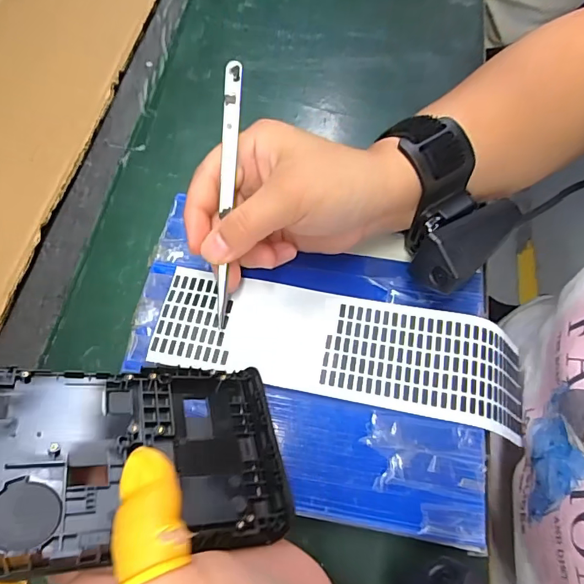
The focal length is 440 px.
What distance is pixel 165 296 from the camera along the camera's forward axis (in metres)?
0.266

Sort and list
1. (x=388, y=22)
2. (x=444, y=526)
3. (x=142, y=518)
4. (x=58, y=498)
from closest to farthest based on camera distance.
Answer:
(x=142, y=518) → (x=58, y=498) → (x=444, y=526) → (x=388, y=22)

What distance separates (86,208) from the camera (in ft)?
1.012

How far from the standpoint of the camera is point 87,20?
405 mm

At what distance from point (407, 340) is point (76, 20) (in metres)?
0.398

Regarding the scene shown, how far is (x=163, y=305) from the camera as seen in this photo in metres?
0.261

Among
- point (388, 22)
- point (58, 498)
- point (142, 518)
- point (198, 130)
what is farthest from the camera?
point (388, 22)

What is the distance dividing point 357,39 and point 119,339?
32.3 centimetres

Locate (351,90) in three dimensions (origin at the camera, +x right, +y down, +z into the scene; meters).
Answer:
(0.045, -0.158, 0.377)

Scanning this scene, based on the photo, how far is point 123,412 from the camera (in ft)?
0.550

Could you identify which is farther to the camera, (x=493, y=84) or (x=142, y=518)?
(x=493, y=84)

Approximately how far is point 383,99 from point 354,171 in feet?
0.566

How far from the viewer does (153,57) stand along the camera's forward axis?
0.385 metres

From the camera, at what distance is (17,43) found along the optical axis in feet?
1.266

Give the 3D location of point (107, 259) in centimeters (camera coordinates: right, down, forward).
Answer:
(-12.4, -1.9, 28.8)

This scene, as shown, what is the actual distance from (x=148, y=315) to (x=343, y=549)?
173 mm

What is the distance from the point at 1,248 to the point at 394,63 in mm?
336

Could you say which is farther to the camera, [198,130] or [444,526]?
[198,130]

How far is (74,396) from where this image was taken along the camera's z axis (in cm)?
16.4

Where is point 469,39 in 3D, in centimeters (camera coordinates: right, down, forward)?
(15.0, -21.2, 41.8)

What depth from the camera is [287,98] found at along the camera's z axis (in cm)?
36.8

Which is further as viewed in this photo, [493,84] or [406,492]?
[493,84]

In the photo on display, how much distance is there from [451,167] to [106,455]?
224 millimetres
